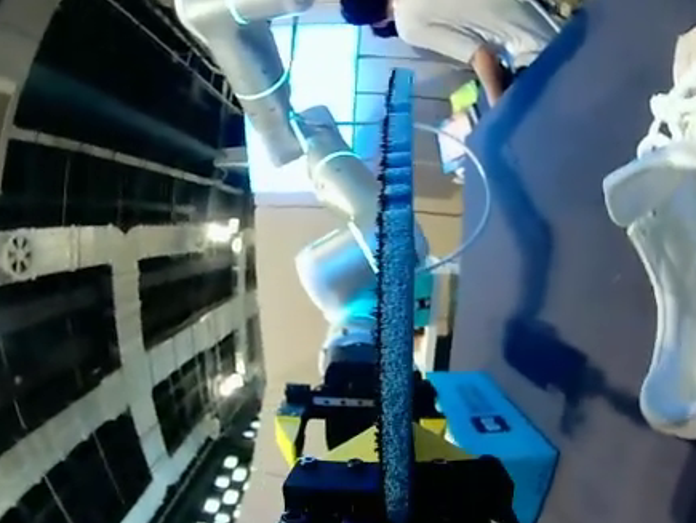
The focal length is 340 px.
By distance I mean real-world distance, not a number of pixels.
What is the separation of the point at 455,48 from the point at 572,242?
2.944 ft

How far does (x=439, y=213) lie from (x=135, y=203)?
3950mm

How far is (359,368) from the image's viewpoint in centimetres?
30.4

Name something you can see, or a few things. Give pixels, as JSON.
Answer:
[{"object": "insole", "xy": [399, 258]}]

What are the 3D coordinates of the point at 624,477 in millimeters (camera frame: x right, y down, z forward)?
(271, 214, 200)

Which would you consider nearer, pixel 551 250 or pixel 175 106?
pixel 551 250

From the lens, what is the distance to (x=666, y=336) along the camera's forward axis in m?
0.131

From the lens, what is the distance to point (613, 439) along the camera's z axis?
237mm

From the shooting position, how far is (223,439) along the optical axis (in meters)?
5.385

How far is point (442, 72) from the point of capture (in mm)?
1811

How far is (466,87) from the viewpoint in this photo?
1585mm

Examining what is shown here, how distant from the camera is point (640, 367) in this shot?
0.732 ft

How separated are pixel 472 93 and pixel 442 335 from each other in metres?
1.373

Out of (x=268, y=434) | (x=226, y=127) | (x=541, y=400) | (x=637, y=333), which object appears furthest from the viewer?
(x=226, y=127)

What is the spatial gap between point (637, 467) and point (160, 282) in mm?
5303

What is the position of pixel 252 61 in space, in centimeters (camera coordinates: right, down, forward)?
(-16.0, -31.3, 45.0)

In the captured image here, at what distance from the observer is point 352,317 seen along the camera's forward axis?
0.420m

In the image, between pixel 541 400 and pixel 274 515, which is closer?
pixel 541 400
